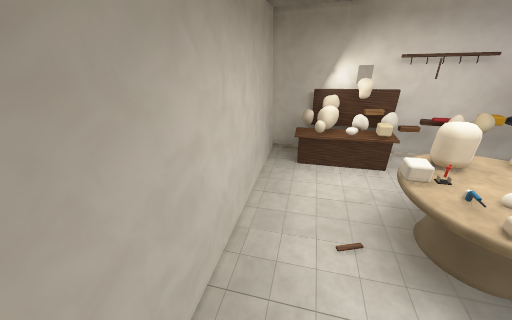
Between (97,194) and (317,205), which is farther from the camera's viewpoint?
(317,205)

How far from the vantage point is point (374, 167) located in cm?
379.0

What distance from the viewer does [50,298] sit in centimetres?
74.1

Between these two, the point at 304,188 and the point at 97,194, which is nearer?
the point at 97,194

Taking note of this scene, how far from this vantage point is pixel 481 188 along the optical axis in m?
1.985

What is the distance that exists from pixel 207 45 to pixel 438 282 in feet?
9.537

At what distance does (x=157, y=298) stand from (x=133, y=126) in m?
1.057

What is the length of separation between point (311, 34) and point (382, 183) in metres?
2.836

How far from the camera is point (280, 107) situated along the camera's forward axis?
14.774 feet

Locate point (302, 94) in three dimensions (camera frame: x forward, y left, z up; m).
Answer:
(4.277, -0.933, 1.314)

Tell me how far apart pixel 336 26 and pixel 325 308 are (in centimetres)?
406.8

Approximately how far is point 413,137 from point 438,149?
217.8 centimetres

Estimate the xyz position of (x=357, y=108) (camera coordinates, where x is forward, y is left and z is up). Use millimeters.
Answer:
(3977, -1894, 961)

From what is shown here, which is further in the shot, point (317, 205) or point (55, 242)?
point (317, 205)

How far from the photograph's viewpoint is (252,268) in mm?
2163

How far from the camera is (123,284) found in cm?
104.8

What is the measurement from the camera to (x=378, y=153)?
366.4 cm

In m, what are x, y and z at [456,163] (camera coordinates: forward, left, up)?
(2.210, -2.078, -0.036)

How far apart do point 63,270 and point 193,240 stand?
0.971 meters

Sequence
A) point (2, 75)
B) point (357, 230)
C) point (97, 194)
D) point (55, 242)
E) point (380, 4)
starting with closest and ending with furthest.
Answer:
point (2, 75)
point (55, 242)
point (97, 194)
point (357, 230)
point (380, 4)

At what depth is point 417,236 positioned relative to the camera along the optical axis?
2.411 m

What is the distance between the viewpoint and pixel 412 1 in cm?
327.1

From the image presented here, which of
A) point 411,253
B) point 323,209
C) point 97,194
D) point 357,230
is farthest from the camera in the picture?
point 323,209
